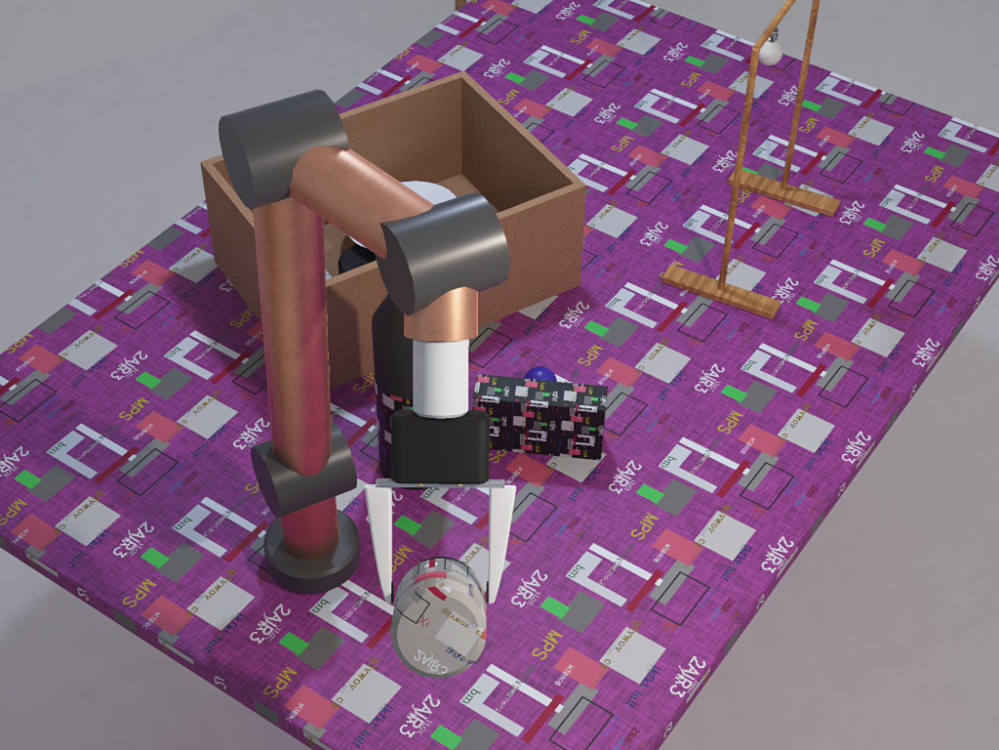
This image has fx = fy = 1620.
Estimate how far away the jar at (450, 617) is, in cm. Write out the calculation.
Real span ≈ 7.9 cm
Endpoints: (392, 617), (485, 617)
Span in the image = 485 - 392 = 93 px
Depth = focal length * real span / span in the image = 1620 * 7.9 / 93 = 137.6 cm
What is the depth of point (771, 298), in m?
2.153
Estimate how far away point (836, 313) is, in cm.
215.1
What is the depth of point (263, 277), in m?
1.485
